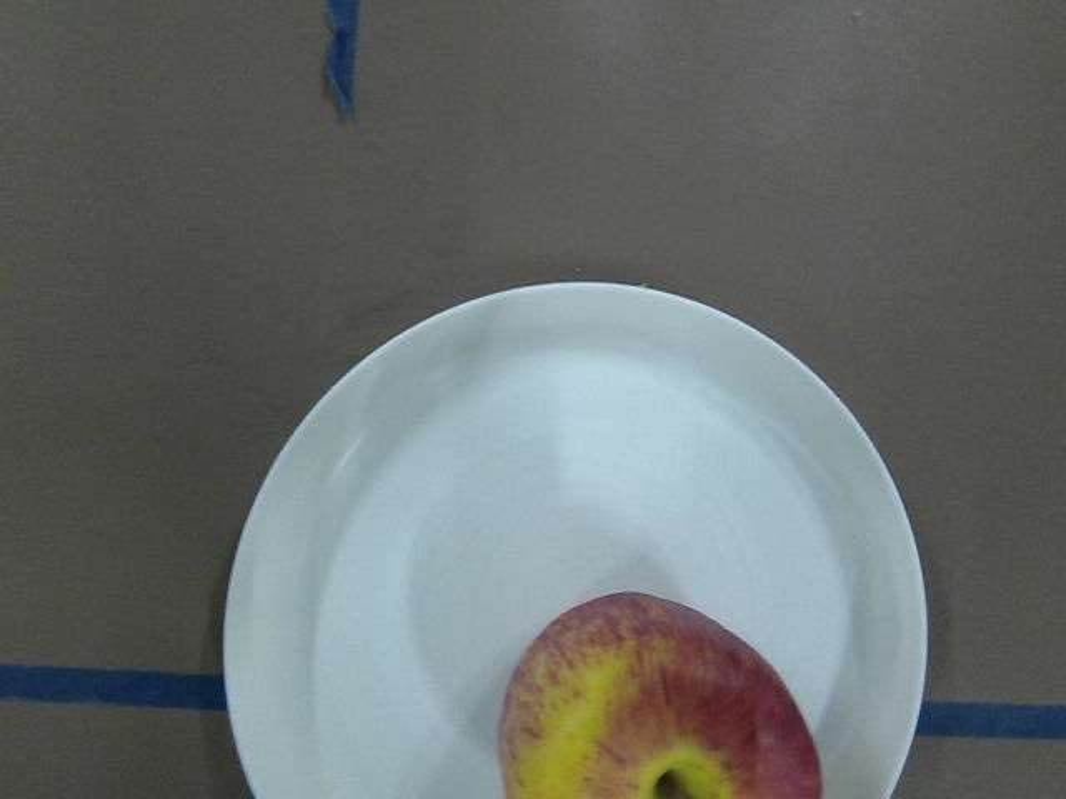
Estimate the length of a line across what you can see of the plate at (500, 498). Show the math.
Physical size ≈ 17.9 cm
Edges: (242, 540), (913, 540)
Apparent size = 913 - 242 = 671 px
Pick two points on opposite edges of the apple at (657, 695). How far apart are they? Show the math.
Physical size ≈ 7.1 cm
Edges: (507, 695), (790, 695)
Apparent size = 790 - 507 = 283 px
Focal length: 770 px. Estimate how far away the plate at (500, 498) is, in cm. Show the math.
Distance = focal length · physical size / apparent size = 770 · 17.9 / 671 = 20.5 cm
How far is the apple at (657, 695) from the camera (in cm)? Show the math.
Distance = focal length · physical size / apparent size = 770 · 7.1 / 283 = 19.3 cm
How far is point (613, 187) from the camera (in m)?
0.231
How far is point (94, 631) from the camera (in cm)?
21.5
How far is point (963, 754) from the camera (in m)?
0.223
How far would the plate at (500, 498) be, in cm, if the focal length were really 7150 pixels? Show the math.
Distance = focal length · physical size / apparent size = 7150 · 17.9 / 671 = 190.7 cm
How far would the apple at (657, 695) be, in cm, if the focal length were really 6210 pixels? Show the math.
Distance = focal length · physical size / apparent size = 6210 · 7.1 / 283 = 155.8 cm
